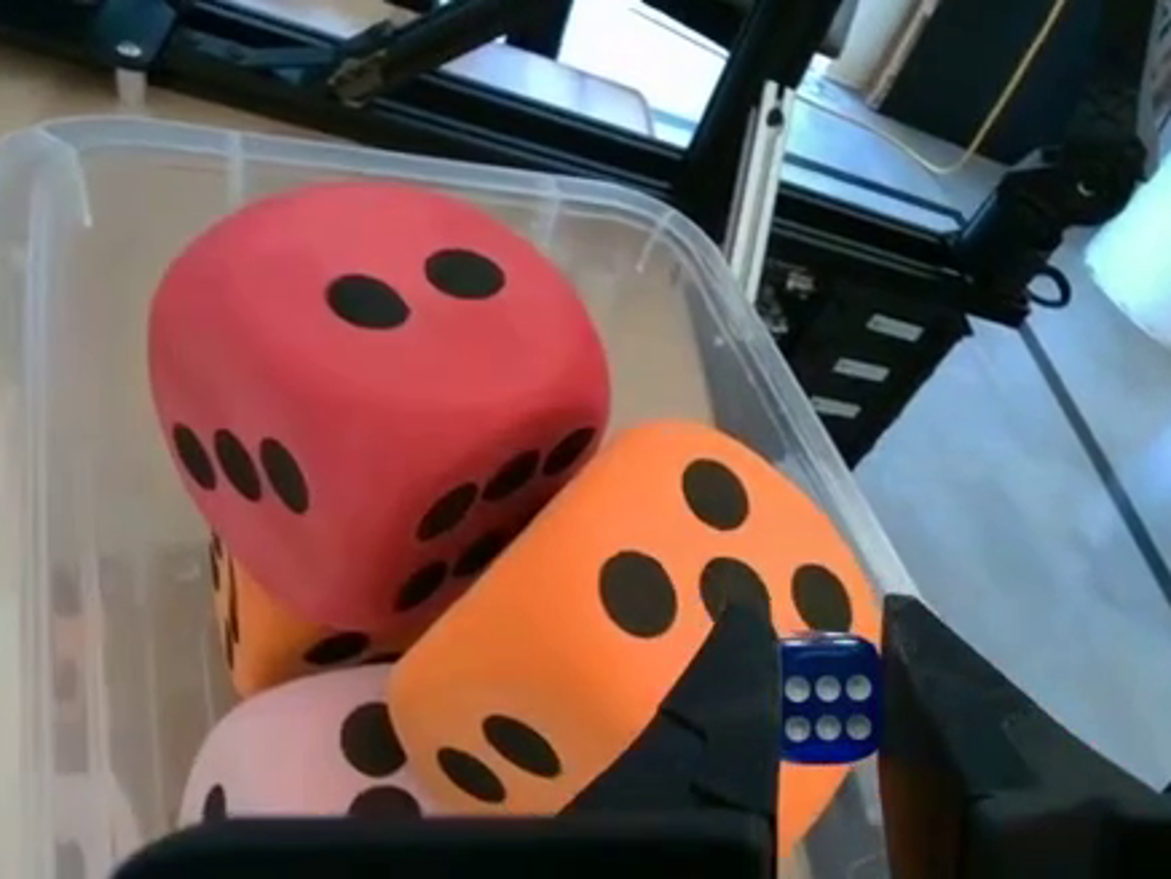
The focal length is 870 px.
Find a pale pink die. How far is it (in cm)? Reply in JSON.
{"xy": [288, 778], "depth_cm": 19.2}
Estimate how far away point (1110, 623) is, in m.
1.793
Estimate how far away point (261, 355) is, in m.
0.169
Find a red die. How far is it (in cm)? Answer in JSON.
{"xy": [371, 403], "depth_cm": 17.1}
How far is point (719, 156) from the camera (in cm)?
54.2
